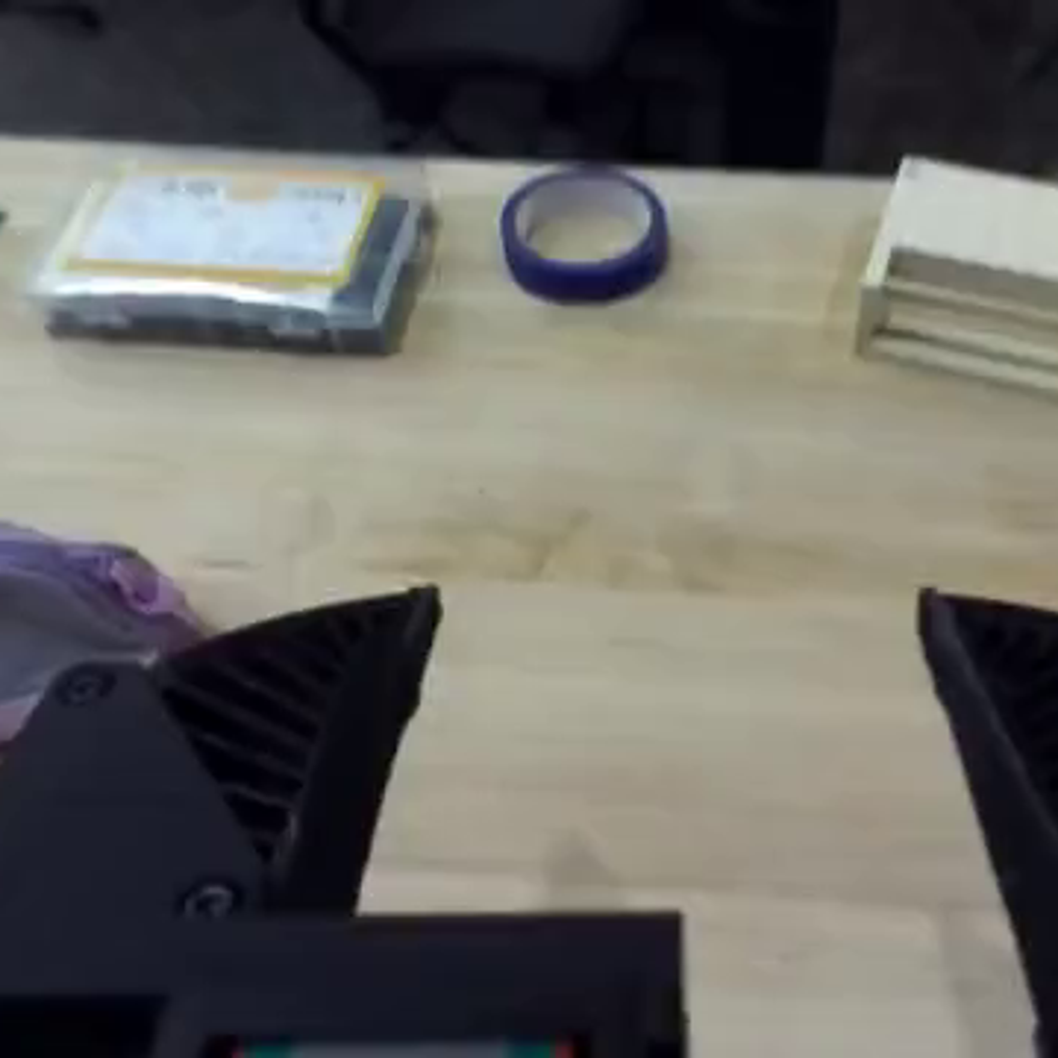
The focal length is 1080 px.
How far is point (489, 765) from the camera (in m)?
0.448
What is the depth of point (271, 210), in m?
0.601
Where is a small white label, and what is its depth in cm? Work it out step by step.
Location: (265, 224)
Opposite edges: (91, 217), (358, 230)
Apparent size = √((358 − 91)² + (230 − 217)²) = 267 px
True size ≈ 15.0 cm
Depth = focal length × true size / apparent size = 1080 × 15.0 / 267 = 60.7 cm
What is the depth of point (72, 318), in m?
0.580
